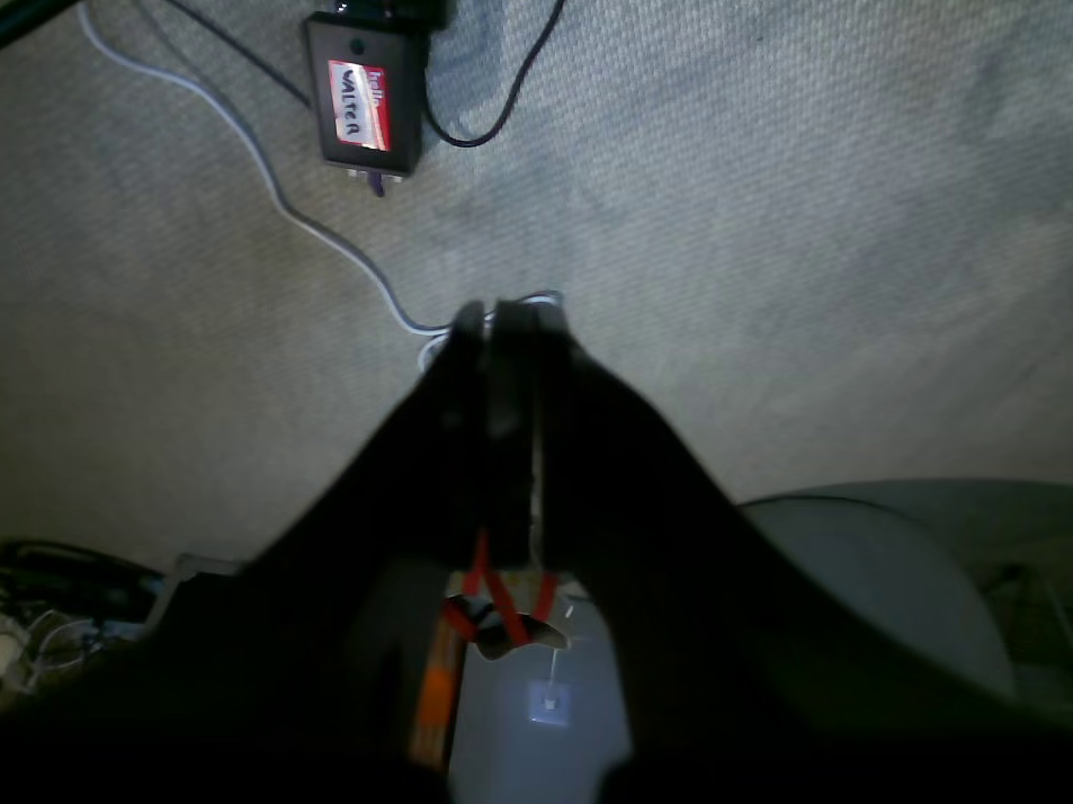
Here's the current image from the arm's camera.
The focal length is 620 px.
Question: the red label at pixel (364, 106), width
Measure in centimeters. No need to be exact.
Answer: 5 cm

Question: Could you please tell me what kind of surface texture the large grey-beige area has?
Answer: A woven, fabric-like texture

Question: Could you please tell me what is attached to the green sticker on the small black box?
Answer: The sticker on the small black box is actually red and white, not green.

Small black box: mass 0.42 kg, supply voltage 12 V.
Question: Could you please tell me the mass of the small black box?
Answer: The small black box has a mass of 0.42 kg.

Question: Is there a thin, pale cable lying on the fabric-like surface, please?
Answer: Yes, there is.

